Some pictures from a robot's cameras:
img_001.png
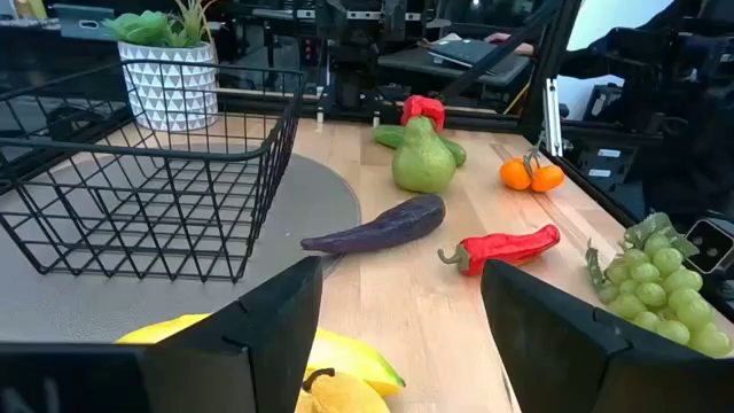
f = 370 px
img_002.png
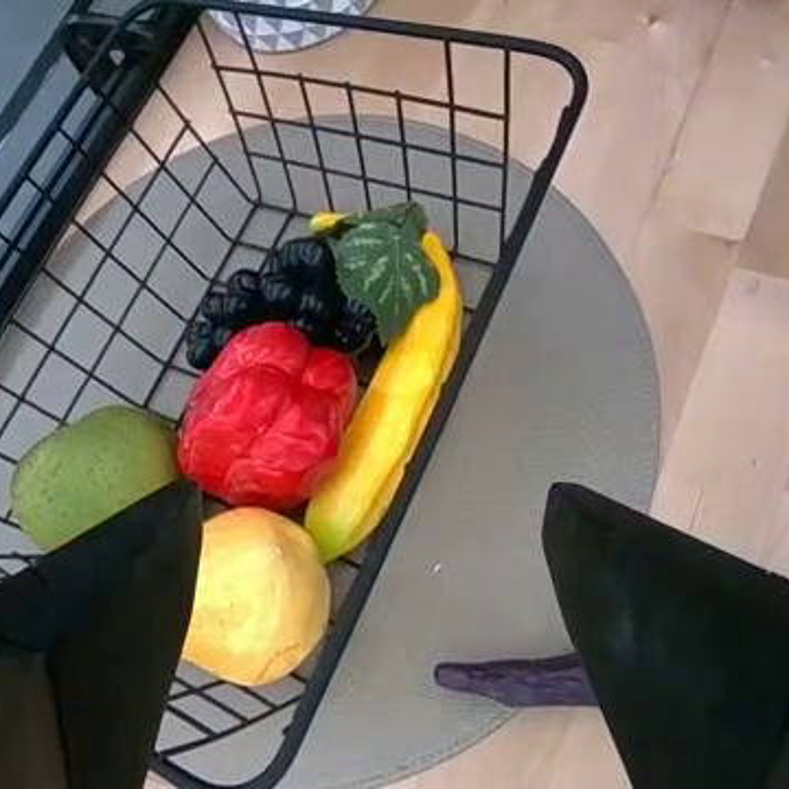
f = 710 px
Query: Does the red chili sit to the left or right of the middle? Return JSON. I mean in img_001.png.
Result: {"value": "right"}
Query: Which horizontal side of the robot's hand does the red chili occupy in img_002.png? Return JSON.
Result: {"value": "left"}
